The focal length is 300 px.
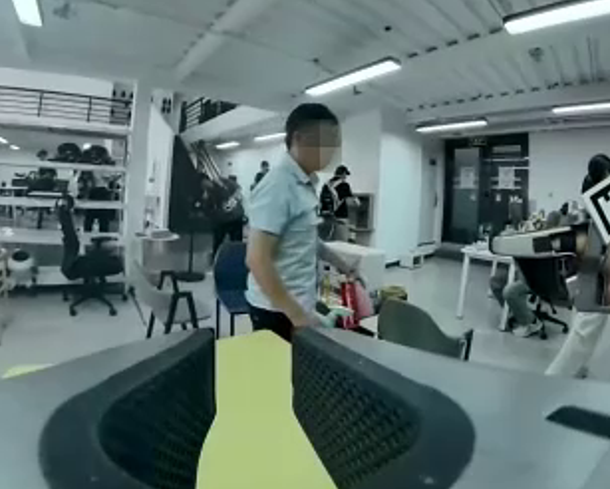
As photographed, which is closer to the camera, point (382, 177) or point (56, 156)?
point (56, 156)

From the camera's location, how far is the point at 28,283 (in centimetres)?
316.1

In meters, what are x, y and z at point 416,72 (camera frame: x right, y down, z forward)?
(1.959, -2.792, 4.495)

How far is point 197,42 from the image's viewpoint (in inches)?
139.03

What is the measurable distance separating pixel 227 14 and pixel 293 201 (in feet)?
9.52

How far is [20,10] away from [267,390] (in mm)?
3591

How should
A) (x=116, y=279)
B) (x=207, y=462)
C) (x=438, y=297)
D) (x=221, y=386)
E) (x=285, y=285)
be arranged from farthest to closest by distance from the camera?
(x=438, y=297) → (x=116, y=279) → (x=285, y=285) → (x=221, y=386) → (x=207, y=462)

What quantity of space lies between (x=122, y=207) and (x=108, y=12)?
2861 millimetres

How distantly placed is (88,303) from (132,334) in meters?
1.12

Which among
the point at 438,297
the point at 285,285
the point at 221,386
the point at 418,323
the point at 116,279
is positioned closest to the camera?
the point at 221,386

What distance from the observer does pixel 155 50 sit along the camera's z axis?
369.3 centimetres

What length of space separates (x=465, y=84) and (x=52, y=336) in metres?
7.42

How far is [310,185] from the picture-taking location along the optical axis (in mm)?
1455

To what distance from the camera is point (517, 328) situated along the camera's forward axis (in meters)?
3.85

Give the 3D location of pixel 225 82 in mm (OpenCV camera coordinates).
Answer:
(-1503, -3128, 5175)

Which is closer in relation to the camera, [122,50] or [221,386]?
[221,386]

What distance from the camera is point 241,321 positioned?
3.74m

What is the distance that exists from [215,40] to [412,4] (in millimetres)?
2470

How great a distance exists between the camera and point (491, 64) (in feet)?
13.29

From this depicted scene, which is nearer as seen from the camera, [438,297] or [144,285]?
[144,285]

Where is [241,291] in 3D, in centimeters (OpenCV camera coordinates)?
(-65.7, 50.4, 318.2)

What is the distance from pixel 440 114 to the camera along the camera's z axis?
264.44 inches

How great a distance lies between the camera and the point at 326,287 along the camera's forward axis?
2.38m
